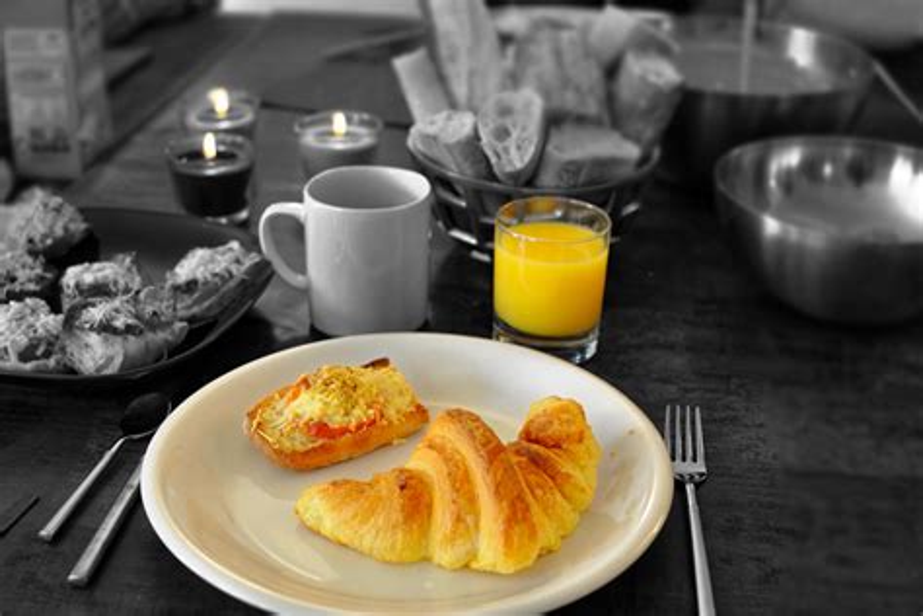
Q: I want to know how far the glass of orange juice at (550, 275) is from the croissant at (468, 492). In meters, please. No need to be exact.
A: 0.19 meters or so.
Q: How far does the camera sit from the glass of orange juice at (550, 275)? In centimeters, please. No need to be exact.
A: Roughly 91 centimeters.
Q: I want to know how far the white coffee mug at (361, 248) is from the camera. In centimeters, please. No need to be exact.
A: Estimated at 92 centimeters.
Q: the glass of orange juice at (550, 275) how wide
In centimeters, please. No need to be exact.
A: Roughly 6 centimeters.
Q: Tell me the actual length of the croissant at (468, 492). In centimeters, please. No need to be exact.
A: Maybe 14 centimeters.
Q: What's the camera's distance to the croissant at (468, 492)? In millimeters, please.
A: Somewhere near 762 millimeters.
